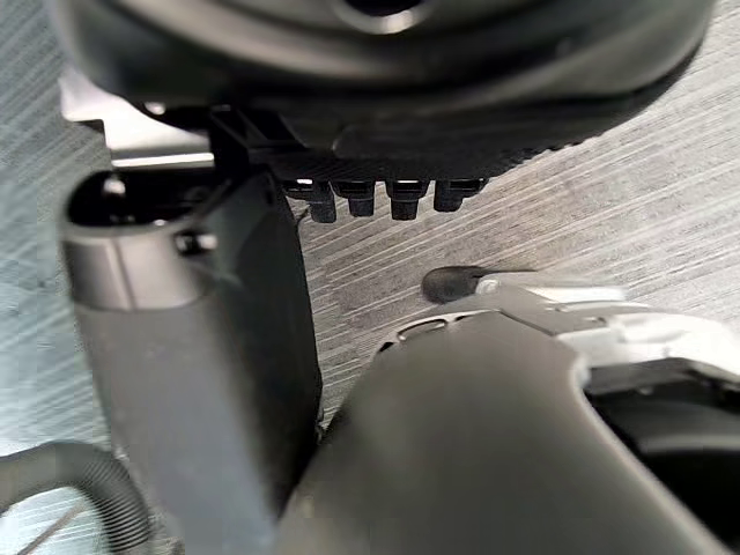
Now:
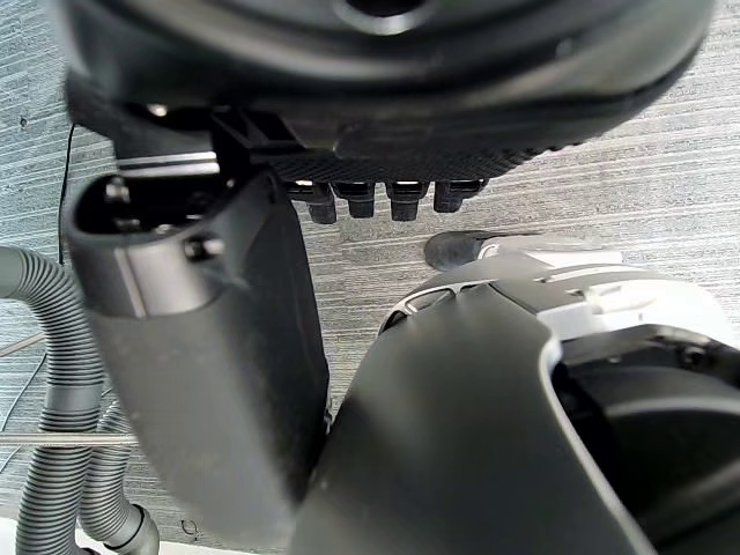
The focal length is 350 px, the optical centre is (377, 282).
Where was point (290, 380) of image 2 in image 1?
on the gripper
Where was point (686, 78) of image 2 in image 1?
hidden
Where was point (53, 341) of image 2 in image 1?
[101, 506]
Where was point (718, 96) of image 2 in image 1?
hidden
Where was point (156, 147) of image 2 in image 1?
moved
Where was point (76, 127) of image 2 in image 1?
hidden
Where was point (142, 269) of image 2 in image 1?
moved
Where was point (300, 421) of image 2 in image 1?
on the gripper
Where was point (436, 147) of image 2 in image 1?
on the gripper
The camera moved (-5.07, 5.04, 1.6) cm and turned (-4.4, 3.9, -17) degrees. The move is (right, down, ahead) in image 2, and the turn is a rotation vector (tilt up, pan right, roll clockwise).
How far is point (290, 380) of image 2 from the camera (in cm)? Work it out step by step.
In image 1: it moves with the camera, so can't triangulate
Depth by eye ≈ 6.0 cm
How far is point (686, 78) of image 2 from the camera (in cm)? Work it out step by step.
In image 1: hidden, so can't triangulate
Depth by eye ≈ 53.7 cm
